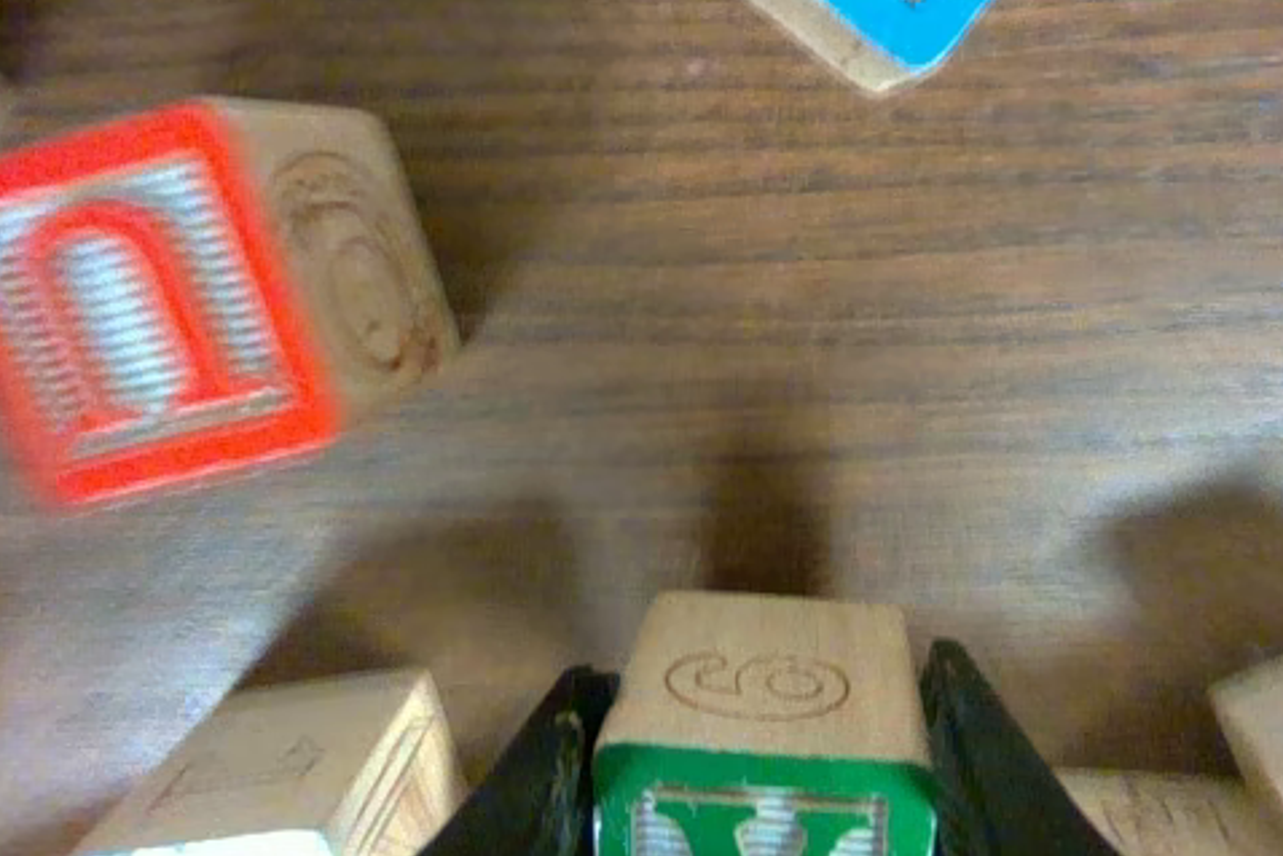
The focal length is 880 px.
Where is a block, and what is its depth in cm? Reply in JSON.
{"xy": [763, 779], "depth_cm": 7.8}
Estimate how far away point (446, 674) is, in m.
0.120
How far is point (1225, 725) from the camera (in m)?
0.112
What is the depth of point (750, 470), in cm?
11.1
